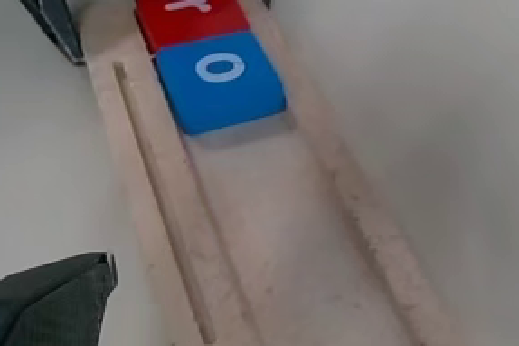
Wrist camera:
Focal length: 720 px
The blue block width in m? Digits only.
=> 0.034
